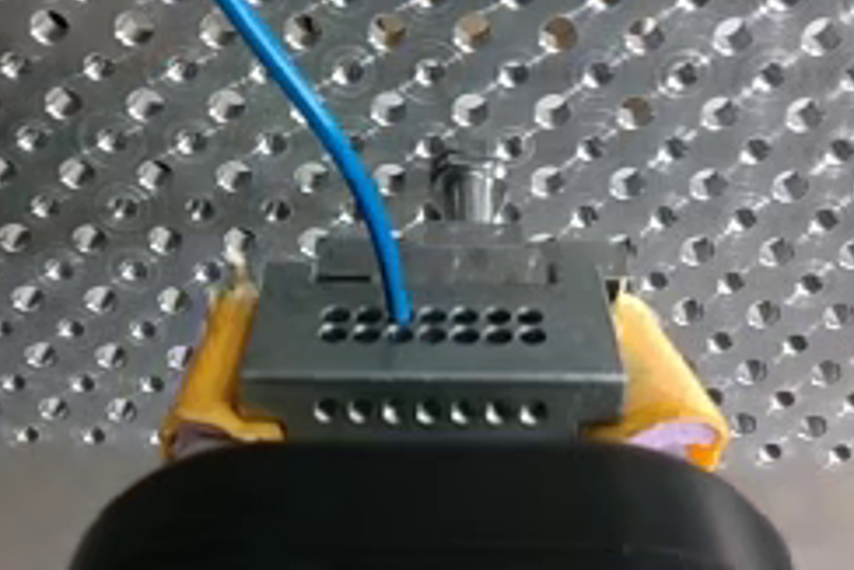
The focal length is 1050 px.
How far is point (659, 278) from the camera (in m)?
0.286
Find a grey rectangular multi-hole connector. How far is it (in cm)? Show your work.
Position in the image: (498, 368)
Opposite edges: (252, 334), (609, 328)
Apparent size = sqrt((609 - 252)^2 + (334 - 328)^2) = 357 px
Actual size ≈ 4.0 cm
Distance from the camera = focal length * actual size / apparent size = 1050 * 4.0 / 357 = 11.8 cm
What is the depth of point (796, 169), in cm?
26.5
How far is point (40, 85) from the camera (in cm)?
26.1
